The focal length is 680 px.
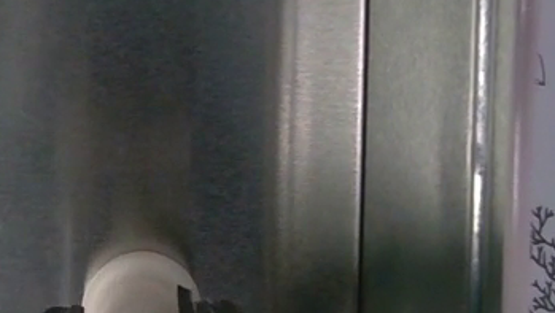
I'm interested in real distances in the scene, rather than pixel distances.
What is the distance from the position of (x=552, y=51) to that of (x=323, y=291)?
0.060m

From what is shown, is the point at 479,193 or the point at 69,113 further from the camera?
the point at 479,193

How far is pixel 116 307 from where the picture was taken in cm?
10.4

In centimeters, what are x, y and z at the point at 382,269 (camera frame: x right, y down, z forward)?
(1.7, 2.0, 12.8)

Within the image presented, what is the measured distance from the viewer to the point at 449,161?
5.17 inches

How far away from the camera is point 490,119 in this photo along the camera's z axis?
0.429ft

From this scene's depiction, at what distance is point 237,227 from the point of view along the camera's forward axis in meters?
0.121

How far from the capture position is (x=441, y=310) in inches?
5.23

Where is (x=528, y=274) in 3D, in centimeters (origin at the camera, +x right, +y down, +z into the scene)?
(4.5, 2.1, 13.9)

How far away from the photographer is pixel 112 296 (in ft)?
0.356

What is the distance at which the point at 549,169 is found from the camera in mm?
137

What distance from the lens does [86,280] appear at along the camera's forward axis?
116 mm

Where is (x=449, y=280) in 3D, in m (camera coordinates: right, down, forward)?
(0.029, 0.022, 0.133)

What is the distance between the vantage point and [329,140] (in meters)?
0.123

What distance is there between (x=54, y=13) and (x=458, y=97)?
2.88 inches

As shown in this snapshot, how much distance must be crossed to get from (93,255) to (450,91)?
70mm

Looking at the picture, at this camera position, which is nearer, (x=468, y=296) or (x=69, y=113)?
(x=69, y=113)

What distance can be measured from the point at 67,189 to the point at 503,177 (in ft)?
0.252

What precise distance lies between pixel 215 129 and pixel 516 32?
0.183ft
